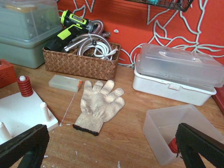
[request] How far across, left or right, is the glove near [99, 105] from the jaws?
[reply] left 37 mm
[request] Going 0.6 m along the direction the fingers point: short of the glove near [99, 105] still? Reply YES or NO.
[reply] NO
